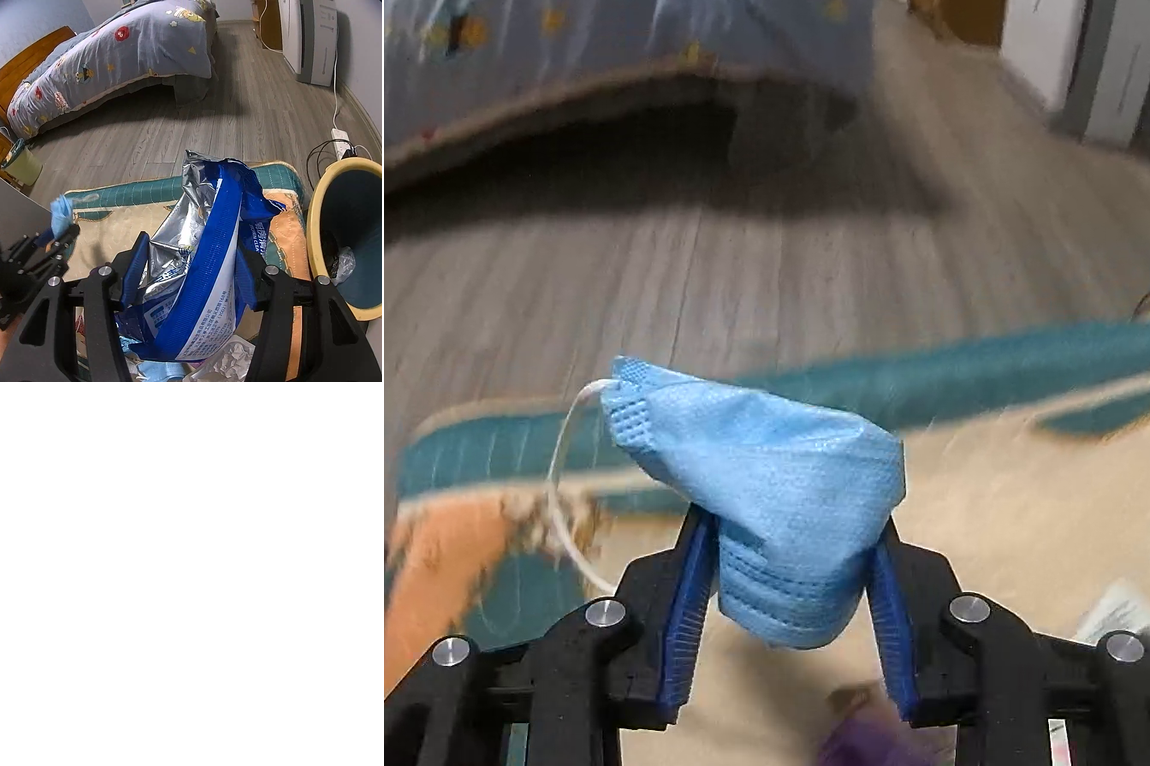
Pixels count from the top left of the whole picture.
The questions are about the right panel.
Operator: Report the point-to-point distance between the mat located at (1048, 476) and the spot at pixel (774, 458). Reply in plain English.
Robot: Straight-line distance, the mat located at (1048, 476) to the spot at pixel (774, 458): 16.8 centimeters.
Operator: Depth reading at the mat located at (1048, 476)? Use a full sentence.
Robot: The mat located at (1048, 476) lies at roughly 21.0 centimeters from the camera.
Operator: Looking at this photo, what's the depth of the spot at pixel (458, 267)? Use a full sentence.
Robot: From where the picture was taken, the spot at pixel (458, 267) is about 72.1 centimeters away.
Operator: Depth to the mask located at (769, 480), please. Use a full sentence.
Robot: The mask located at (769, 480) appears at a camera distance of 10.0 centimeters.
Operator: Distance of the spot at pixel (774, 458) from the lens? Use a full sentence.
Robot: The range from the camera to the spot at pixel (774, 458) is 10.1 centimeters.
